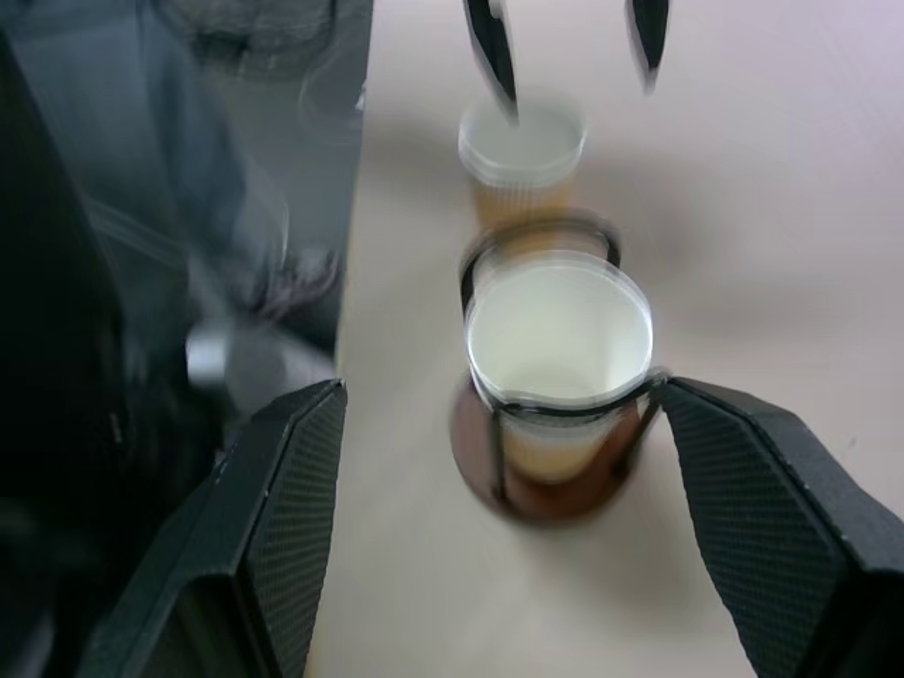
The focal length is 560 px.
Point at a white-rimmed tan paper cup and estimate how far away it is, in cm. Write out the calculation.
Location: (523, 182)
Opposite edges: (467, 169), (583, 140)
Apparent size = √((583 − 467)² + (169 − 140)²) = 120 px
Actual size ≈ 7.0 cm
Distance = focal length × actual size ÷ apparent size = 560 × 7.0 ÷ 120 = 32.7 cm
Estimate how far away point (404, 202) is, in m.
0.416
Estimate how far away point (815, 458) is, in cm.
6.9
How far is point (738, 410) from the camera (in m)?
0.079
